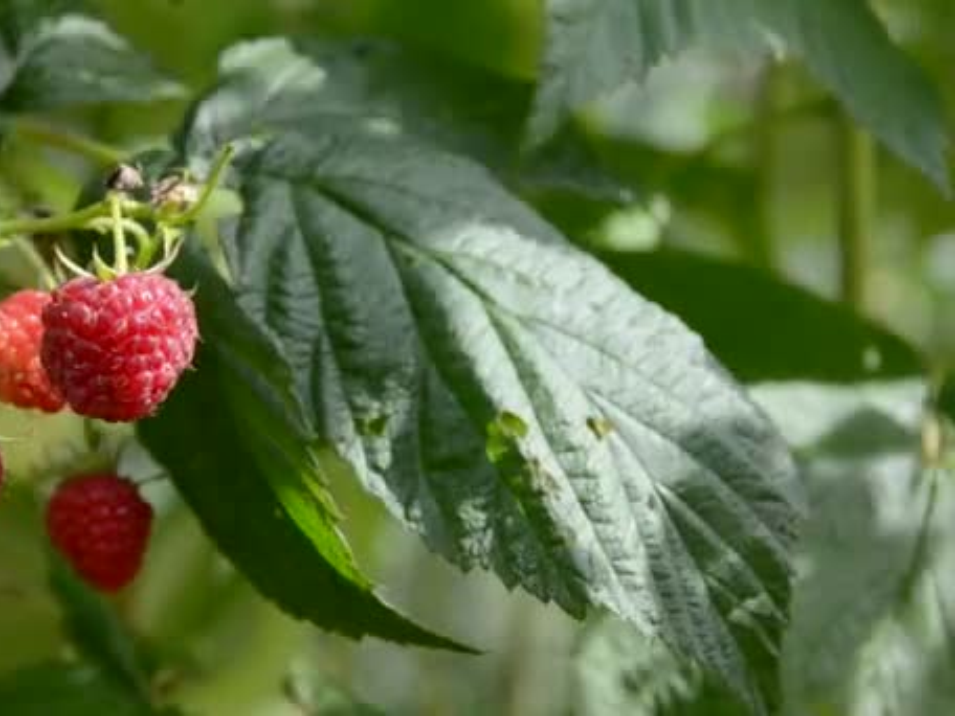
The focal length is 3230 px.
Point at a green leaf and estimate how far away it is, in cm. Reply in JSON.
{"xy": [264, 472], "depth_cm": 40.3}
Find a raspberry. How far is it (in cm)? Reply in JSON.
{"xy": [118, 344], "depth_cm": 37.0}
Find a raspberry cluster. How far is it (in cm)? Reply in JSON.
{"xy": [57, 369], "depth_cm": 38.0}
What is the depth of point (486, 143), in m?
0.464
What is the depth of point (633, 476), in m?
0.402
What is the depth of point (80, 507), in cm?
43.4
